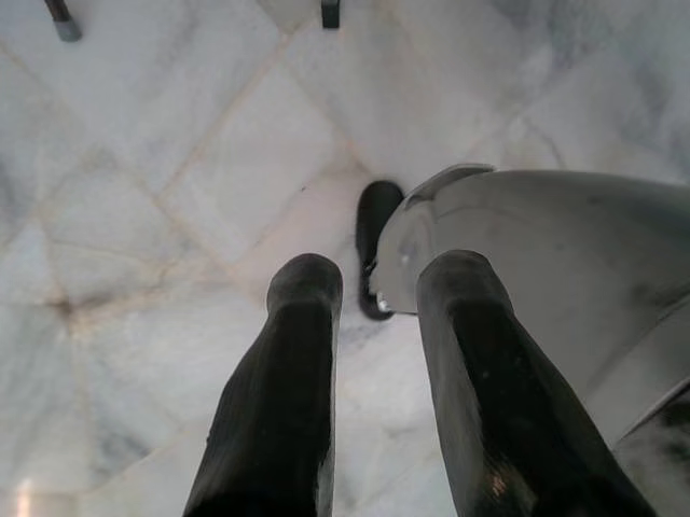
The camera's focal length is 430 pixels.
dist the spot at pixel (93, 57) to the spot at pixel (69, 247), in inches? Answer in JSON.

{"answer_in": 9.9}

Which one's nearer, the spot at pixel (334, 294) or the spot at pixel (390, 348)? Answer in JSON.

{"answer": "spot at pixel (334, 294)"}

Could you work out the distance between the spot at pixel (390, 348) and the spot at pixel (264, 41), in inches? Answer in JSON.

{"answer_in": 17.2}

From the camera, how far is the spot at pixel (264, 41), in inches? Answer in JSON.

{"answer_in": 21.4}

What's the distance to the spot at pixel (93, 57) from the camera position, in inches? Answer in JSON.

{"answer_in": 21.5}

depth from camera for the spot at pixel (164, 171)
(Unit: inches) Answer in JSON.

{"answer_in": 22.4}

Estimate the distance between the camera and the spot at pixel (69, 247). (Unit: inches) Answer in JSON.

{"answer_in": 23.1}

